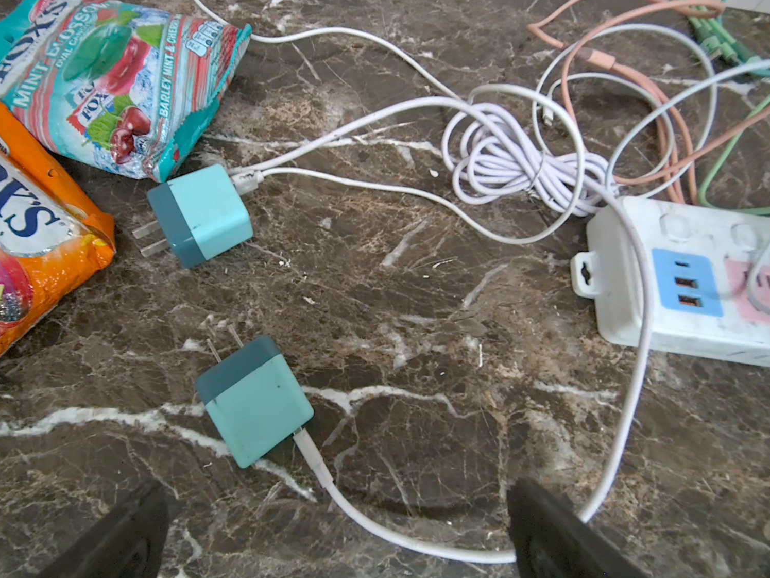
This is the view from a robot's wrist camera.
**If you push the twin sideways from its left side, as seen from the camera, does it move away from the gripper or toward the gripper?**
Toward the gripper

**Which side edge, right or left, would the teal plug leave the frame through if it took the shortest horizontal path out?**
Left

